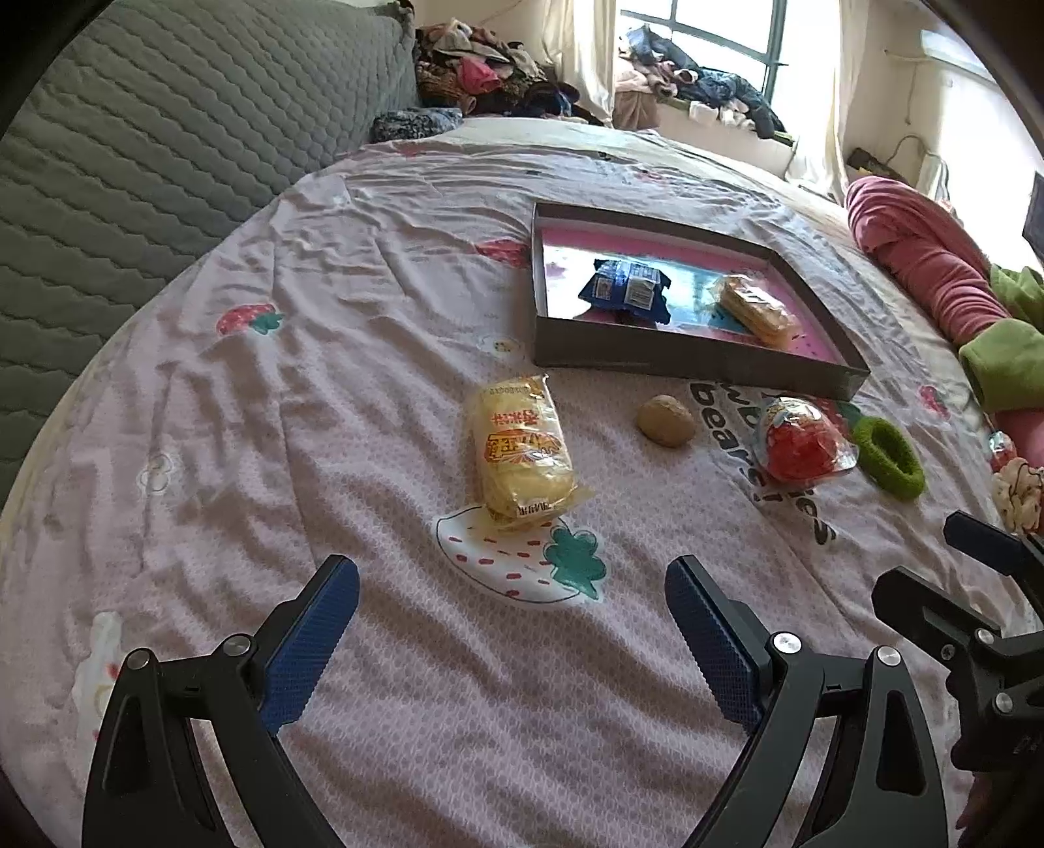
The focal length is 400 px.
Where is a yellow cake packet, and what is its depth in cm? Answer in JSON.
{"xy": [527, 475], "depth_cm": 17.7}
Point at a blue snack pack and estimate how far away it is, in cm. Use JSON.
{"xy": [621, 284], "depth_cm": 28.7}
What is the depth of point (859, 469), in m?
0.216
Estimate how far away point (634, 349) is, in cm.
25.7
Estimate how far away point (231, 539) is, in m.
0.165
